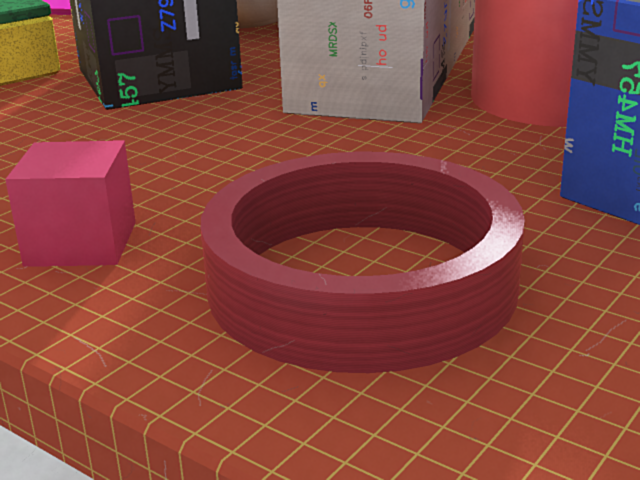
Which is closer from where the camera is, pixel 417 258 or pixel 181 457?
pixel 181 457

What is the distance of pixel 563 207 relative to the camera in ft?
1.083

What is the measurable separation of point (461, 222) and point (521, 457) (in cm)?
10.1

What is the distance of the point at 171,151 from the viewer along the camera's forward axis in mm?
388

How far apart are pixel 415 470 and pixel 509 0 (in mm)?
237

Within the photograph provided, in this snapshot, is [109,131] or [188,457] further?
[109,131]

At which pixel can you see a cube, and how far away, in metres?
[72, 203], 0.293 metres

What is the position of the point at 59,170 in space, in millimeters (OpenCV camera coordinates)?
(-81, -22, 294)

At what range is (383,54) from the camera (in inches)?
15.66

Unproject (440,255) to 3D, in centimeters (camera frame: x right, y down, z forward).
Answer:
(3.8, 0.5, 30.2)

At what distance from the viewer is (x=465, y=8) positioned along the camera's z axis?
0.496 meters

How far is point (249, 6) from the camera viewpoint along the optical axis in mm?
524

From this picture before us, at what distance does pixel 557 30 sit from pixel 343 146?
9.8cm

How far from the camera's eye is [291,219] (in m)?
0.312

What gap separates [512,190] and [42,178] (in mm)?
164

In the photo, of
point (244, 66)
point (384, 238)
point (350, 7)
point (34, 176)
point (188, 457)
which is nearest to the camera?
point (188, 457)

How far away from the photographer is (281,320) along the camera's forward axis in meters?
0.245

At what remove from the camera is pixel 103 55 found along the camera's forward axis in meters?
0.424
